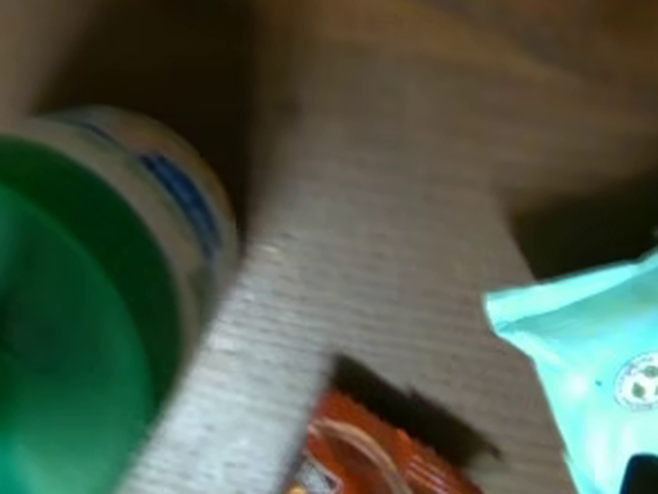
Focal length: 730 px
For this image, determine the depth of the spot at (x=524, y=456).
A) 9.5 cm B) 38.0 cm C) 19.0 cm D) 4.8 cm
C) 19.0 cm
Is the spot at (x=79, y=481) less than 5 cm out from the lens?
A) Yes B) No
B) No
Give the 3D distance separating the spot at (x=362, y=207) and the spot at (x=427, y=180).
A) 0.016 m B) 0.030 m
A) 0.016 m
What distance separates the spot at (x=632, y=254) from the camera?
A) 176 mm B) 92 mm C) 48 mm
A) 176 mm
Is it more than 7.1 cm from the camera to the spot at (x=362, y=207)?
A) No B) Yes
B) Yes
